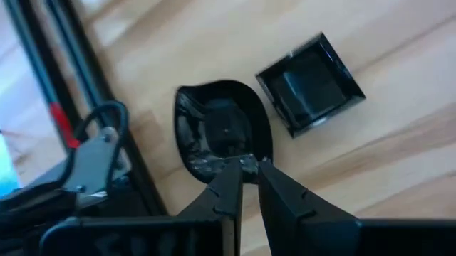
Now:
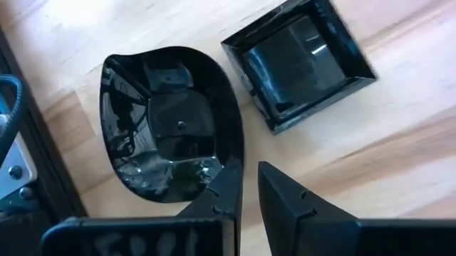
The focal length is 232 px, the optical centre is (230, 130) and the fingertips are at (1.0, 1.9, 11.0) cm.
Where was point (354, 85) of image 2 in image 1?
[350, 102]
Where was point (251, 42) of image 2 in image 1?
[277, 73]
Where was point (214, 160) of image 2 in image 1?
[252, 156]
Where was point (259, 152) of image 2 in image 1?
[283, 150]
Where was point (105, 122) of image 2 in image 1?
[182, 134]
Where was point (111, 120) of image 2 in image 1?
[187, 133]
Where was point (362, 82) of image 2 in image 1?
[356, 100]
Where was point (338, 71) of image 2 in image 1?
[338, 91]
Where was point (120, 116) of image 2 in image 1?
[192, 129]
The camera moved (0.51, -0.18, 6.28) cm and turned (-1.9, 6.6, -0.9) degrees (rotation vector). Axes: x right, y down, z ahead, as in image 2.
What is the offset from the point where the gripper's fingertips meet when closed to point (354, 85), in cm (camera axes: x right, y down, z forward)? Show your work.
Same point in image 1: (350, 102)
Lens distortion: small
Corrected for the turn = (350, 102) rotated by (1.9, -6.6, 0.9) degrees = (319, 97)
Disparity in x = 319 − 354 = -35 px
Pixels from centre = 319 − 230 = 89 px
Depth = (focal length × move right − pixels from centre × move ahead) ÷ disparity = (232 × 0.51 − 89 × 6.28) ÷ (-35) = (118.32 − 558.92) ÷ (-35) = -440.6 ÷ (-35) = 12.6 cm
Right of the camera = (x − centre x) × depth ÷ focal length = (354 − 230) × 12.6 ÷ 232 = 6.7 cm
Down from the camera = (y − centre y) × depth ÷ focal length = (85 − 130) × 12.6 ÷ 232 = -2.4 cm
Offset = (right, down, depth) − fingertips = (6.7, -2.4, 12.6) − (1.0, 1.9, 11.0) = (5.7, -4.3, 1.6) cm
Between the fingers? no
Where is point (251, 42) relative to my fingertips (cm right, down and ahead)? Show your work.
Same point in image 1: (277, 73)
Lens distortion: small, but the parallax is too slight for a reliable depth
Estimated depth ≈ 13.8 cm
Right of the camera = (x − centre x) × depth ÷ focal length = (251 − 230) × 13.8 ÷ 232 = 1.2 cm
Down from the camera = (y − centre y) × depth ÷ focal length = (42 − 130) × 13.8 ÷ 232 = -5.2 cm
Offset = (right, down, depth) − fingertips = (1.2, -5.2, 13.8) − (1.0, 1.9, 11.0) = (0.2, -7.1, 2.8) cm
Between the fingers? no
